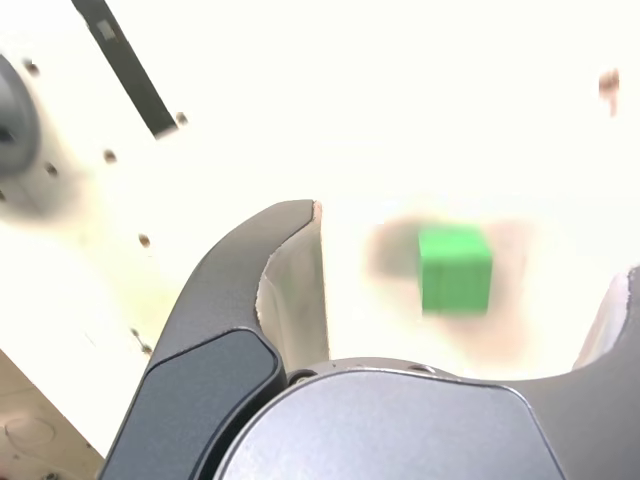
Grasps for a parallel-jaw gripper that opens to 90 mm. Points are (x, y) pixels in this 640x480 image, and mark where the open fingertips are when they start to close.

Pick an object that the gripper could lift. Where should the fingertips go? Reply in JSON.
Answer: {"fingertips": [[400, 265], [497, 262]]}

